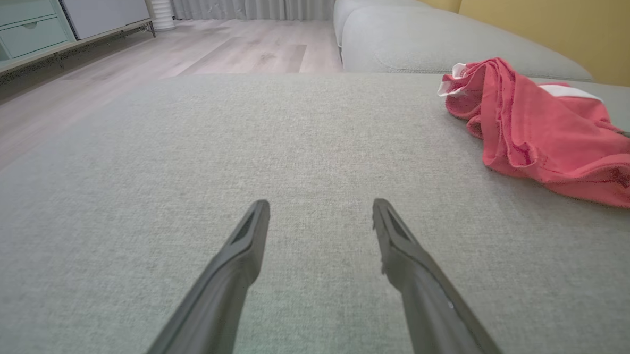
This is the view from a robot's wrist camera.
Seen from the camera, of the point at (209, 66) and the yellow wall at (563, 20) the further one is the point at (209, 66).
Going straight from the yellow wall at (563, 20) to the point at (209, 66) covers 175.5 centimeters.
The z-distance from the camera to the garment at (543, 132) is 17.7 centimeters.
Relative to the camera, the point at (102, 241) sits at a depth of 16.3 centimeters.
